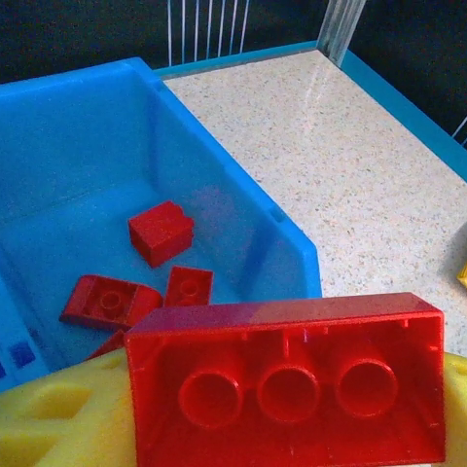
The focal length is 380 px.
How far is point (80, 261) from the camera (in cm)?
29.2
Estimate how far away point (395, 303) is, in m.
0.08
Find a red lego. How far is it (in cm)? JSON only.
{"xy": [325, 381], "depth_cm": 7.7}
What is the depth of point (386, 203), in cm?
41.8
